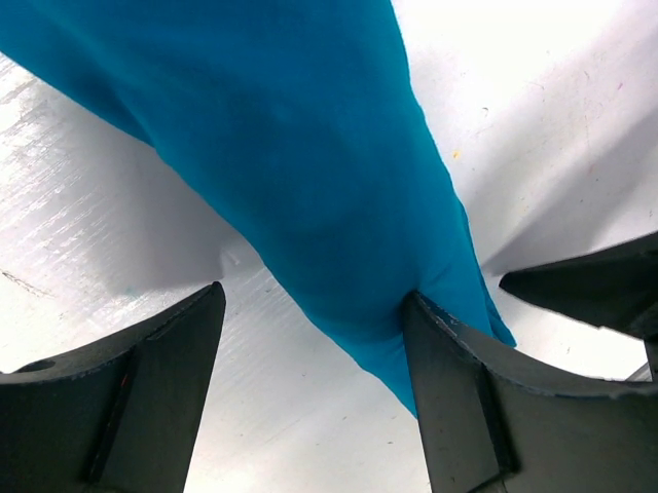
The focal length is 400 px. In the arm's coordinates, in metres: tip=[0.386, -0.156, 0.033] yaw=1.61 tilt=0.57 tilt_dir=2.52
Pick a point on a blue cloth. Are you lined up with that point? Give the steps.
Blue cloth: pixel (278, 103)
Going straight down, the gripper lands at: (311, 296)
Error right in the image ≈ -0.011 m
Error up in the image ≈ 0.068 m
Image right, in the arm's axes = (cos(yaw), sin(yaw)) = (cos(1.61), sin(1.61)) = (-0.039, 0.999)
Image up, in the arm's axes = (-sin(yaw), cos(yaw)) = (-0.999, -0.039)
Move = error right × image right + error up × image up = -0.011 × (-0.039, 0.999) + 0.068 × (-0.999, -0.039) = (-0.068, -0.014) m
Goal = tip + move = (0.386, -0.156) + (-0.068, -0.014) = (0.318, -0.170) m
Distance to move = √((-0.068)² + (-0.014)²) = 0.069 m
Lined up (within 0.02 m)? 0.069 ≥ 0.02, so no
